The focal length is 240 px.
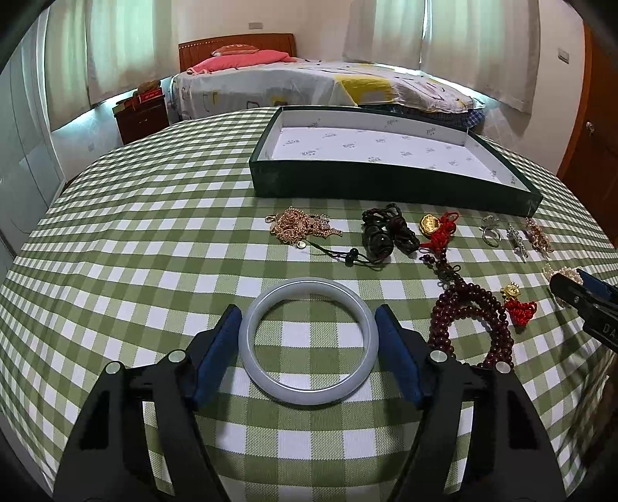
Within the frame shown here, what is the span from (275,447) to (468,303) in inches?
5.33

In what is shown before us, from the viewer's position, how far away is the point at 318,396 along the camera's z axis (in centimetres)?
9.1

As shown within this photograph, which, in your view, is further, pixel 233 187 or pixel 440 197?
pixel 233 187

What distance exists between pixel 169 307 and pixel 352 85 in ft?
2.04

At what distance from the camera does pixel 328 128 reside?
33.6 cm

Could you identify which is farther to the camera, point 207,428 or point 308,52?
point 308,52

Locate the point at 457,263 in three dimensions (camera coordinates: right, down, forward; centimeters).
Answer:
(10.9, 1.1, 15.2)

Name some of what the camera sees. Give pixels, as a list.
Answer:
- pale bangle (308, 341)

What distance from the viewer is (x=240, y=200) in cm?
20.0

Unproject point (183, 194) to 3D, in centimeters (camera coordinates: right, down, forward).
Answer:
(-12.6, -5.5, 21.0)

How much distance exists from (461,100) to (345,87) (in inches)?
40.62

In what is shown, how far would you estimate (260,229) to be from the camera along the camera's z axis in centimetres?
17.4

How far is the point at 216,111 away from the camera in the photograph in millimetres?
1012

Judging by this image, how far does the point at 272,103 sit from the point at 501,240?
0.75 m

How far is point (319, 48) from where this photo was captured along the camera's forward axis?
1905mm

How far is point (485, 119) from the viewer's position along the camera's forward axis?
1.17 meters

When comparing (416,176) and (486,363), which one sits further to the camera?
(416,176)

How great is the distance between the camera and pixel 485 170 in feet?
0.91
